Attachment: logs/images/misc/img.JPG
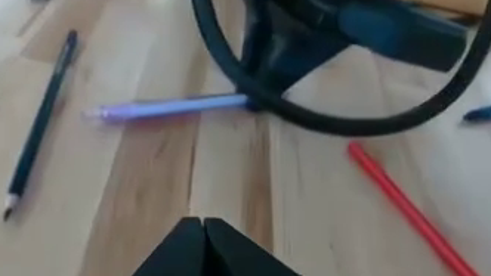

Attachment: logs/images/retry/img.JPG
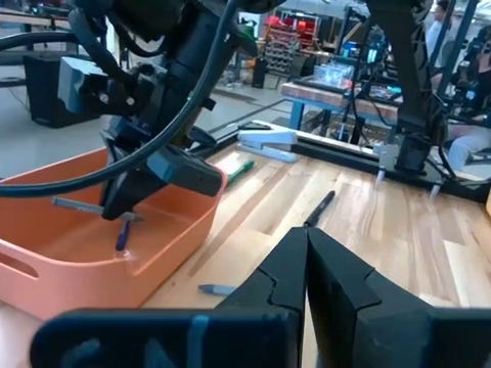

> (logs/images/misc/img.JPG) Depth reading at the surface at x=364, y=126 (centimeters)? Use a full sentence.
Along the camera's viewing axis, the surface at x=364, y=126 is 31.6 cm out.
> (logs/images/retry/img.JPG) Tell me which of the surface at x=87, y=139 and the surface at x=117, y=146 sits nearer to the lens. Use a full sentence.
In the comparison between the surface at x=87, y=139 and the surface at x=117, y=146, the closer to the camera is the surface at x=117, y=146.
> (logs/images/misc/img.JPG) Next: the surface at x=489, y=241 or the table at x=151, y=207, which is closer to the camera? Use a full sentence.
Measured from the camera, the closer of the surface at x=489, y=241 and the table at x=151, y=207 is the table at x=151, y=207.
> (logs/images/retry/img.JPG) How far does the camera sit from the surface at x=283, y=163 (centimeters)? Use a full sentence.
The estimated depth of the surface at x=283, y=163 from the camera is 64.8 cm.
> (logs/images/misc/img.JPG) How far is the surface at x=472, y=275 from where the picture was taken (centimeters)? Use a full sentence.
Relative to the camera, the surface at x=472, y=275 sits at a depth of 25.6 cm.
